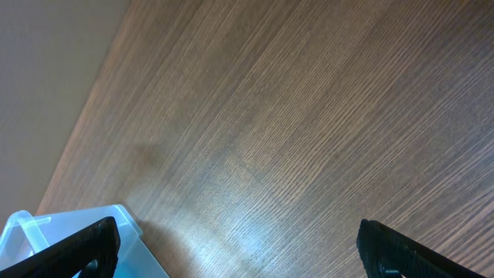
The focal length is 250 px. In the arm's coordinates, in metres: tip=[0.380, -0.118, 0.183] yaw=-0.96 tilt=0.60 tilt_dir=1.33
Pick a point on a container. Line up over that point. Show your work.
Container: pixel (32, 232)
Spot straight below the gripper: (320, 172)
Error right in the image ≈ -0.301 m
Error up in the image ≈ -0.072 m
Image right, in the arm's axes = (cos(yaw), sin(yaw)) = (cos(-0.96), sin(-0.96)) = (0.574, -0.819)
Image up, in the arm's axes = (-sin(yaw), cos(yaw)) = (0.819, 0.574)
Move = error right · image right + error up · image up = -0.301 · (0.574, -0.819) + (-0.072) · (0.819, 0.574) = (-0.232, 0.205) m
New position = tip + move = (0.380, -0.118) + (-0.232, 0.205) = (0.148, 0.087) m
Length of the move = √((-0.232)² + 0.205²) = 0.310 m
Lined up before moving (within 0.02 m)? 0.310 ≥ 0.02, so no
